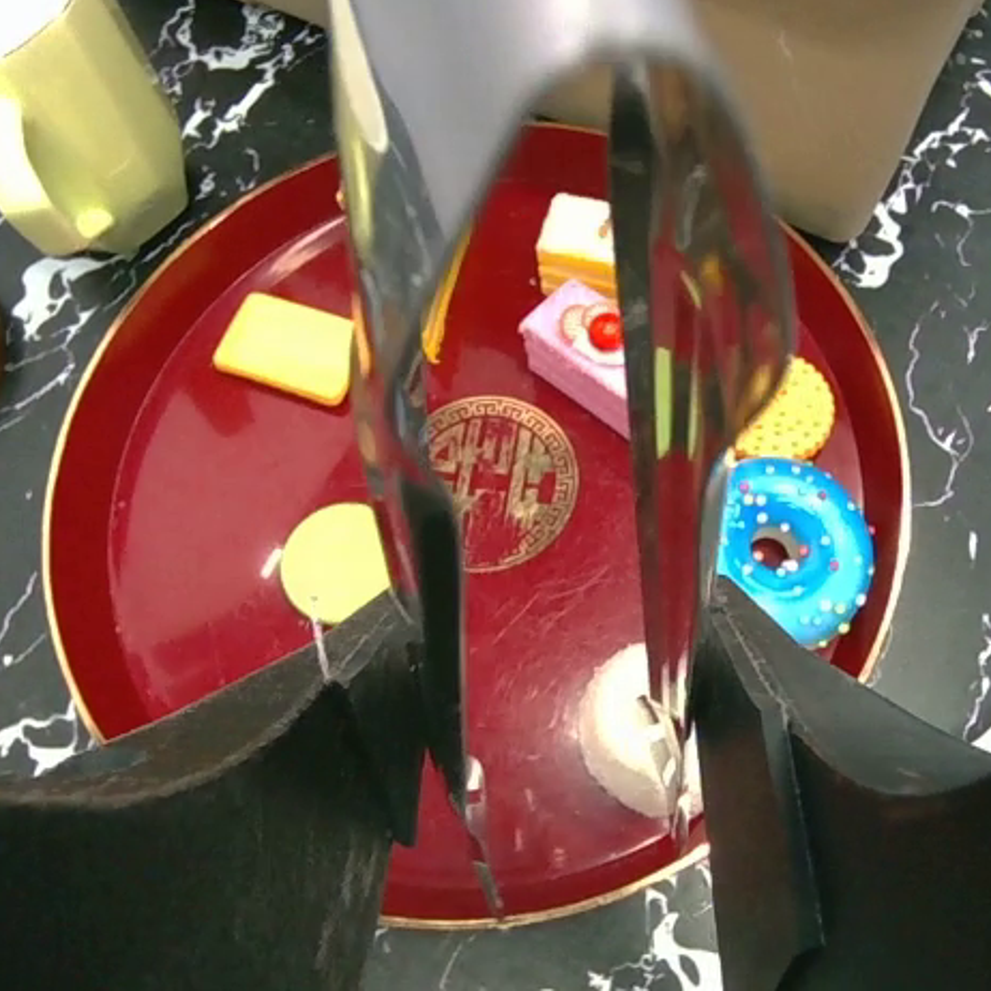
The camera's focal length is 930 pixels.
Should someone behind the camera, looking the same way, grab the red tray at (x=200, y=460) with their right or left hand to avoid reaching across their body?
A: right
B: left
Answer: B
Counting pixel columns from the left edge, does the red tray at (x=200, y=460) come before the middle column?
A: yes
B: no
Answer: A
